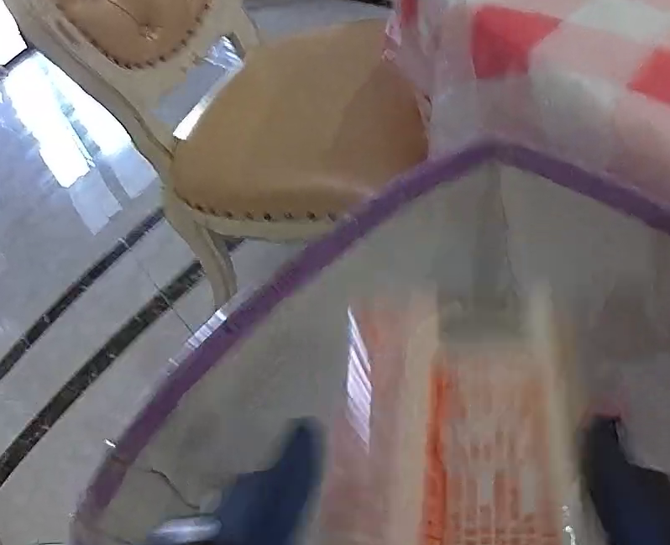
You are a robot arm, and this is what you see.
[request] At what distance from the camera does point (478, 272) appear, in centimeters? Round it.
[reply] around 27 cm
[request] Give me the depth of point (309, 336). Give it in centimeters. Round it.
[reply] around 23 cm
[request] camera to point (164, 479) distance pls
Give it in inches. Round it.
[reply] around 8 in
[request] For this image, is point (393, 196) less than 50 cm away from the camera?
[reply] yes
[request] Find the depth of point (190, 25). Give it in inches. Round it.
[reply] around 34 in
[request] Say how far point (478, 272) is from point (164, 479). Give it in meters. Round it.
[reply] around 0.19 m
